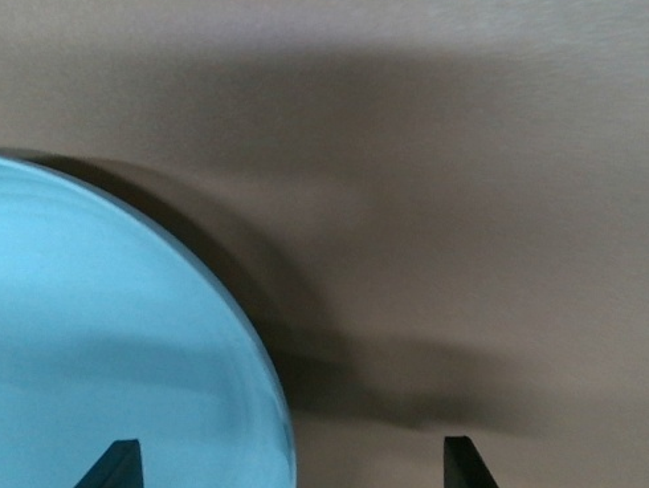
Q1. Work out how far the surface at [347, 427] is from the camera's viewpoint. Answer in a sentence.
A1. The estimated depth of the surface at [347, 427] from the camera is 190 mm.

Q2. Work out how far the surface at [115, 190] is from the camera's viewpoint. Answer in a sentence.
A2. The estimated depth of the surface at [115, 190] from the camera is 176 mm.

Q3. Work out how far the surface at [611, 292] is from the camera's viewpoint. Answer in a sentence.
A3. The estimated depth of the surface at [611, 292] from the camera is 158 mm.

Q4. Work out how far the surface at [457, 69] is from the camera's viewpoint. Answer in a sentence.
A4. The estimated depth of the surface at [457, 69] from the camera is 146 mm.

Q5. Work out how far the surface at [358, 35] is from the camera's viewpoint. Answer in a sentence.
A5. The estimated depth of the surface at [358, 35] from the camera is 148 mm.

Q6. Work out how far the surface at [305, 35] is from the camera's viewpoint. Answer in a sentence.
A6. The estimated depth of the surface at [305, 35] from the camera is 150 mm.

